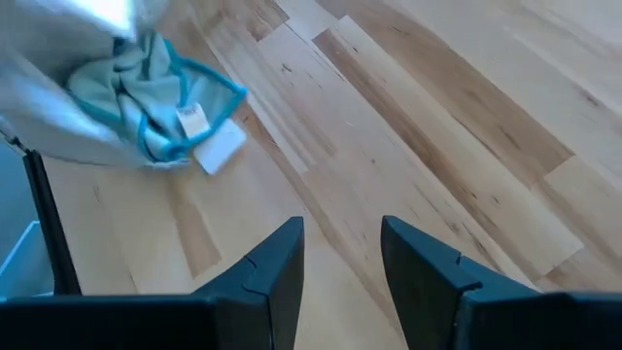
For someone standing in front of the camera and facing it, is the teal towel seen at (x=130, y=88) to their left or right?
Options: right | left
right
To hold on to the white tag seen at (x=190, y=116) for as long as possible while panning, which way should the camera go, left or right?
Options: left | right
left
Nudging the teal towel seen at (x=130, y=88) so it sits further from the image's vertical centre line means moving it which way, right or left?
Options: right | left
left
